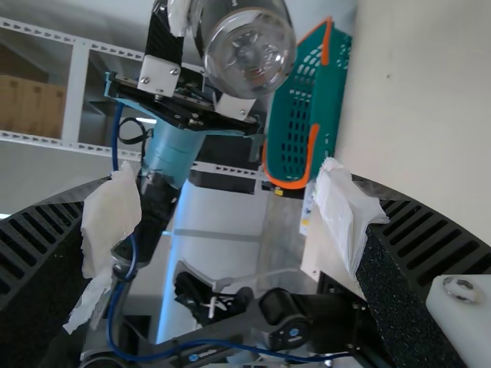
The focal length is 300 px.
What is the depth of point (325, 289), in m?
0.607
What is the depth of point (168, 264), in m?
2.431
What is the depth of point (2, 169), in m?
1.805
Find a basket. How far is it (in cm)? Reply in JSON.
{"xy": [294, 115], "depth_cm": 87.0}
